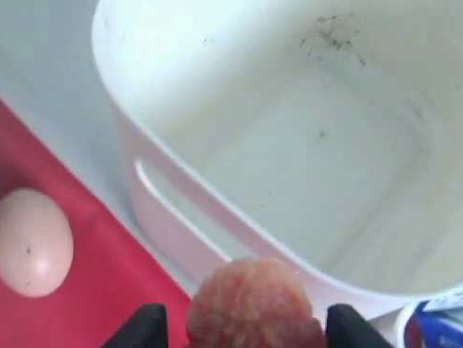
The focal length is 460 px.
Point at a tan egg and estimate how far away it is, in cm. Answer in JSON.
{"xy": [32, 251], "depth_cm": 24.2}
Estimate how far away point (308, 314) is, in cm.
11.2
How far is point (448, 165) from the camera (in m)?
0.35
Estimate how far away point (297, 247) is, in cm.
30.5
